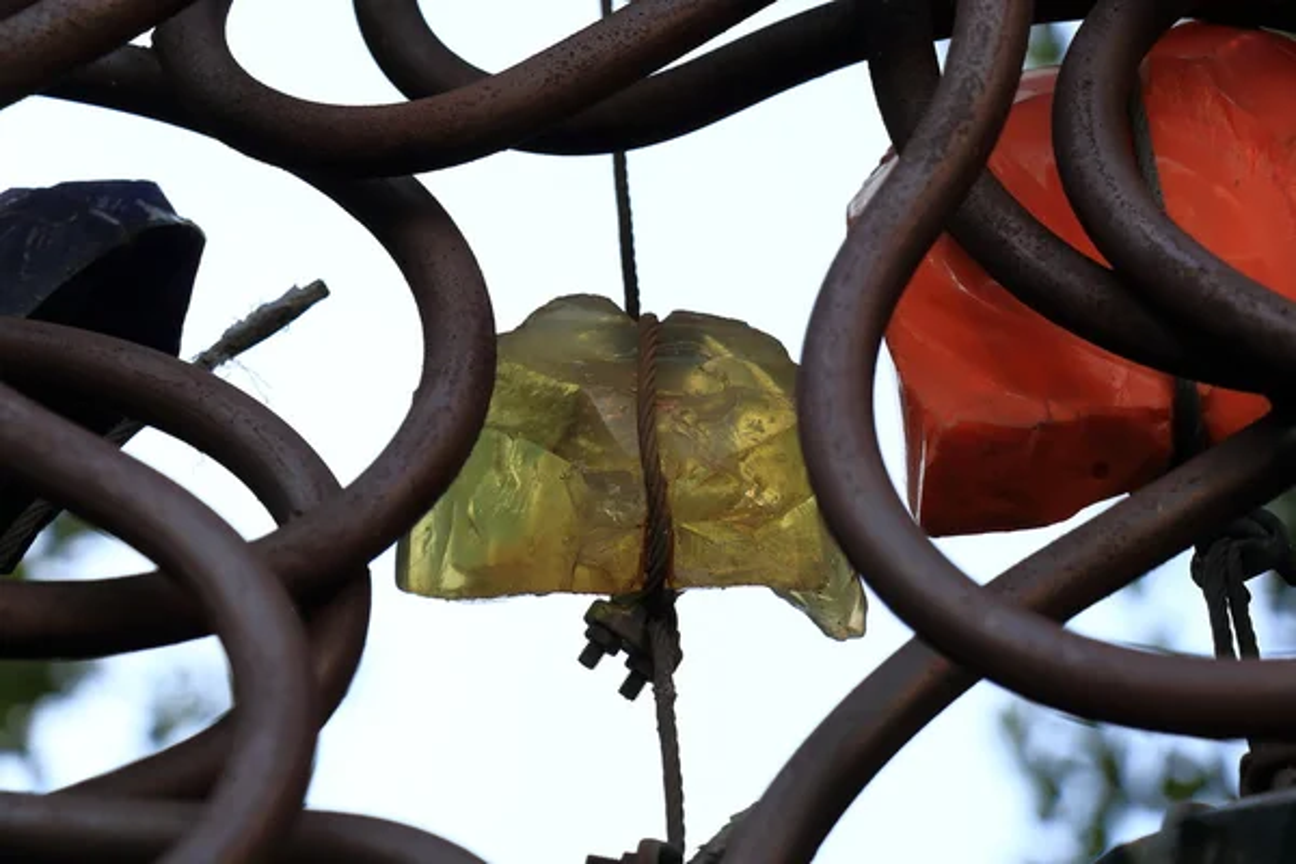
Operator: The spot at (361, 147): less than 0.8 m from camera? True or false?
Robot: False
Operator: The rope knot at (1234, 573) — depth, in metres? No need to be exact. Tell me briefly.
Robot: Close to 1.4 m.
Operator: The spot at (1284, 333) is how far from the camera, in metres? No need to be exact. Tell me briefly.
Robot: About 1.2 m from the camera.
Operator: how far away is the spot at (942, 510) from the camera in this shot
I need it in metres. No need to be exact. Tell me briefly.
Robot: Around 1.4 m.
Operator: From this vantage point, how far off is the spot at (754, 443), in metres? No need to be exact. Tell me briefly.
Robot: 1.5 m from the camera.
